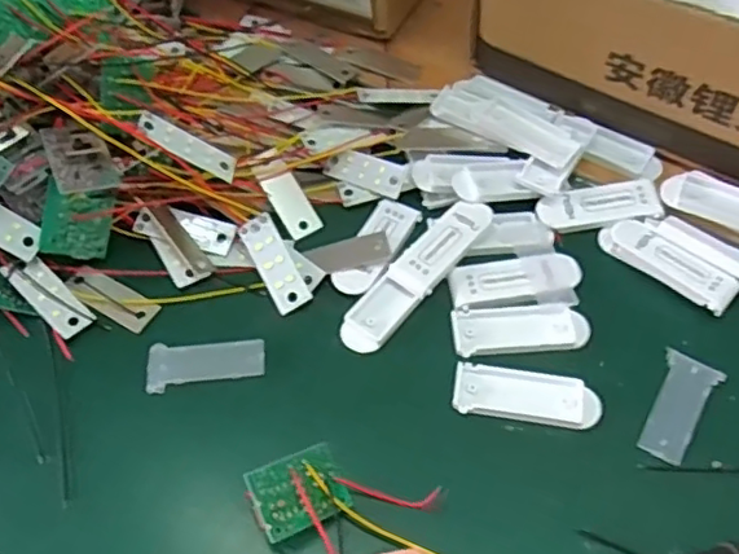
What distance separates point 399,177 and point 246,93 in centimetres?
9.5

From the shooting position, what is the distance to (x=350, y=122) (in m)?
0.38

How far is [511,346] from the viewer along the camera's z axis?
31.3 cm

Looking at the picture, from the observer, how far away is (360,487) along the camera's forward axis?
0.28 metres

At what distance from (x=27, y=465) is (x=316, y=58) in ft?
0.83

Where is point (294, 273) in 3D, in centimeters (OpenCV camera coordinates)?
(-3.4, -0.1, 33.0)

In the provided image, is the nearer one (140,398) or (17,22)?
(140,398)

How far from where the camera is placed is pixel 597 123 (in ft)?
1.23

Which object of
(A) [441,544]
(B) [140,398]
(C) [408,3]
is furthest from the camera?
(C) [408,3]

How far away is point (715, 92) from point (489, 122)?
0.331ft

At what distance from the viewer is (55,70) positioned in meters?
0.32

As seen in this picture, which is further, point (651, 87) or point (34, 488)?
point (651, 87)

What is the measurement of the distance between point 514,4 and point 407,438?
0.695 feet

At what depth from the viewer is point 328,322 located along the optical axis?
0.32 m

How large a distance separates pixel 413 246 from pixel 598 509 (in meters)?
0.13

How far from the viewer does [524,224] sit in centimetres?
34.7

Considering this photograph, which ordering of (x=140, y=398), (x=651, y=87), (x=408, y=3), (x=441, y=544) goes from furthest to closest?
(x=408, y=3)
(x=651, y=87)
(x=140, y=398)
(x=441, y=544)

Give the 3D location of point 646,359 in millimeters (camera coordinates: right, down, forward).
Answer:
(117, 35, 310)

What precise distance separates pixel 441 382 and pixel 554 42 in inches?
6.85

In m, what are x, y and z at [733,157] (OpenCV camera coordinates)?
(0.170, -0.056, 0.343)

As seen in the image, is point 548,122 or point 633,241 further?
point 548,122

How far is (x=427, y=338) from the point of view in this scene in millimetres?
315

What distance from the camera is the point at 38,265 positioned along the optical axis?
0.33 metres
